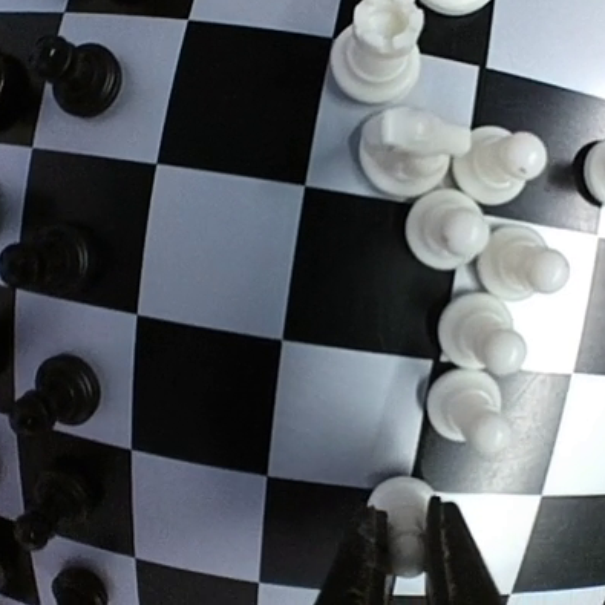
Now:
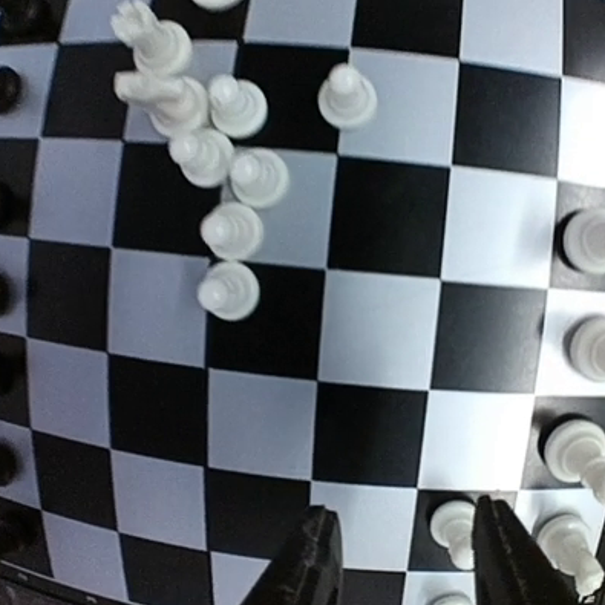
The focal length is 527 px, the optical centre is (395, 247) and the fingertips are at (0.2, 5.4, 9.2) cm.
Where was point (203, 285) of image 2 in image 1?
[436, 403]
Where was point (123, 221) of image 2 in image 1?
[303, 307]
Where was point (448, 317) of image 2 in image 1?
out of view
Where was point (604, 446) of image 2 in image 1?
out of view
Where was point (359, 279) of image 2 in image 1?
out of view
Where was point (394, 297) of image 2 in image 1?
out of view
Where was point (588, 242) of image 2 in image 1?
out of view
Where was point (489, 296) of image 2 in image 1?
out of view
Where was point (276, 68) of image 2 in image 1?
[528, 112]
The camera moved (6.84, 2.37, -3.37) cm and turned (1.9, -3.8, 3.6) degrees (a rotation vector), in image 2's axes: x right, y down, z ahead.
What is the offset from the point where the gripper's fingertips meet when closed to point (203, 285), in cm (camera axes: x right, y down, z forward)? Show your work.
In image 1: (436, 403)
Lens distortion: small
Without the rotation = (436, 403) rotated by (-1.9, 3.8, -3.6) degrees = (482, 419)
Parallax in x = 482 - 203 = 279 px
Pixels from centre = 482 - 395 = 87 px
Depth = (focal length * move right - pixels from centre * move ahead) / parallax = (527 * 6.84 - 87 * (-3.37)) / 279 = (3604.68 - (-293.19)) / 279 = 3897.87 / 279 = 14.0 cm
Right of the camera ~ -5.3 cm
Down from the camera ~ 1.1 cm
Offset = (right, down, depth) - fingertips = (-5.3, 1.1, 14.0) - (0.2, 5.4, 9.2) = (-5.5, -4.3, 4.8) cm
Between the fingers? no
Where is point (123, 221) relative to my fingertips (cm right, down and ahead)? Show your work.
In image 1: (303, 307)
Lens distortion: too large to triangulate
Estimated depth ~ 13.9 cm
Right of the camera ~ -7.9 cm
Down from the camera ~ -0.7 cm
Offset = (right, down, depth) - fingertips = (-7.9, -0.7, 13.9) - (0.2, 5.4, 9.2) = (-8.1, -6.1, 4.7) cm
Between the fingers? no
